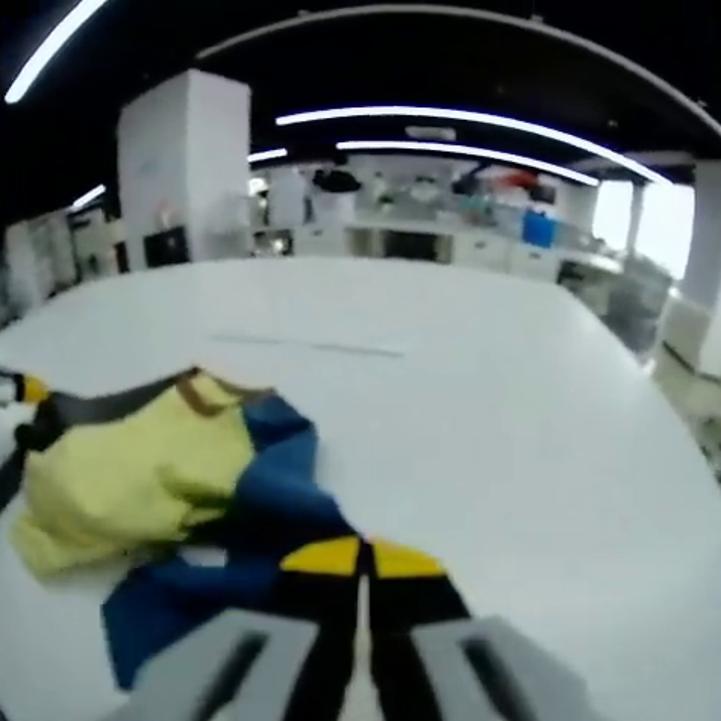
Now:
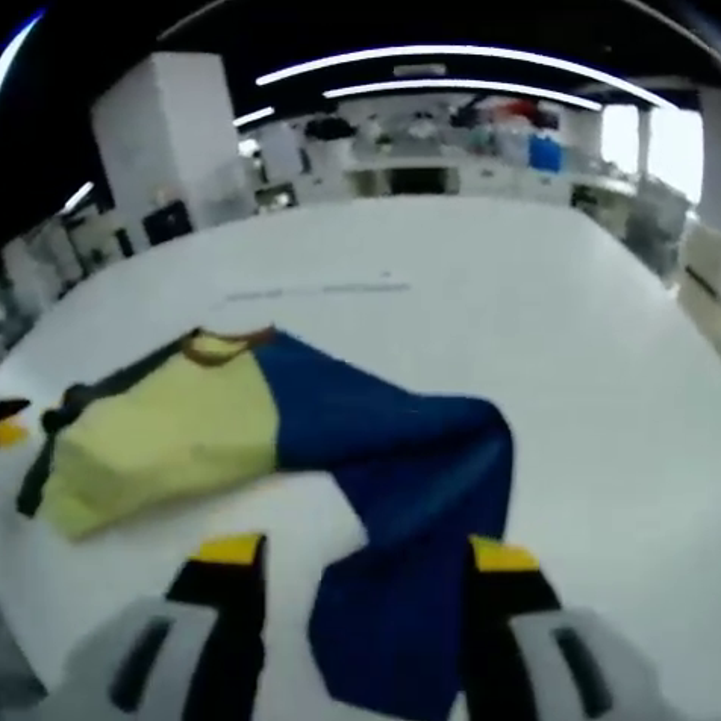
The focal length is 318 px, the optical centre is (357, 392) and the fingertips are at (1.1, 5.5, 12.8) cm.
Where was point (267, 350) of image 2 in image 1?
[256, 401]
